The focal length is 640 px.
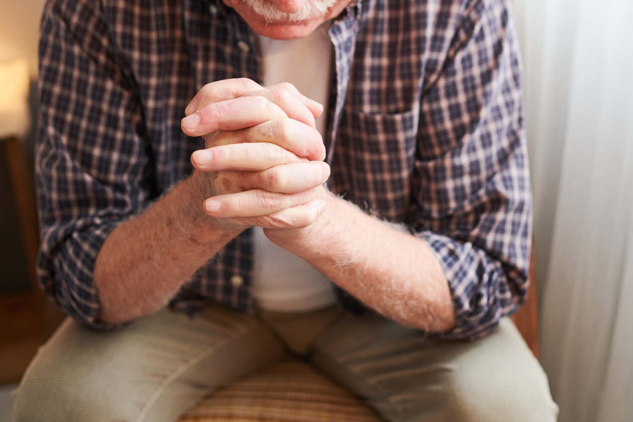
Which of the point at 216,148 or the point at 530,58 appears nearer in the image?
the point at 216,148

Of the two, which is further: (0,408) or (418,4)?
(0,408)

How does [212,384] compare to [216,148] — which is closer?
[216,148]

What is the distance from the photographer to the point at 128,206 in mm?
1054

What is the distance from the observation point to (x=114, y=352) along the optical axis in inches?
41.3

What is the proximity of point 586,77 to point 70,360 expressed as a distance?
101cm

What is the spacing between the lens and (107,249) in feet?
3.16

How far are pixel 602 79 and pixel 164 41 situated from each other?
76cm

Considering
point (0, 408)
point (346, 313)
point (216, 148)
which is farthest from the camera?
point (0, 408)

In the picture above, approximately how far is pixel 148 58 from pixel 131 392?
1.74 feet

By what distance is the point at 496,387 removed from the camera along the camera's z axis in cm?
97

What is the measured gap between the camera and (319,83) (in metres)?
1.06

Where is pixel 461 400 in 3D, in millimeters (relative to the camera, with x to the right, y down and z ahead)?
(216, 283, 960)

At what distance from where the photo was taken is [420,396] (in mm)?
1017

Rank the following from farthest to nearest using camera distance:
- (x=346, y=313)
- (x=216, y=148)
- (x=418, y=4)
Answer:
(x=346, y=313), (x=418, y=4), (x=216, y=148)

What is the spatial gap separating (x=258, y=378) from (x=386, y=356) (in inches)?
9.7

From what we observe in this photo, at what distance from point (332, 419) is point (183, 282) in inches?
14.0

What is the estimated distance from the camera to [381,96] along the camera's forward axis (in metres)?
1.05

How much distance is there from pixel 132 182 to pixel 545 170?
0.87 metres

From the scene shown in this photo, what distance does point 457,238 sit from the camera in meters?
1.04

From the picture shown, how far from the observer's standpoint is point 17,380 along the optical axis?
72.1 inches

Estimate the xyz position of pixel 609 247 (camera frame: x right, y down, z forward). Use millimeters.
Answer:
(522, 64, 1128)

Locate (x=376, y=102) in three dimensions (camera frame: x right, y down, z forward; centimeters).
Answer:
(10, -18, 106)
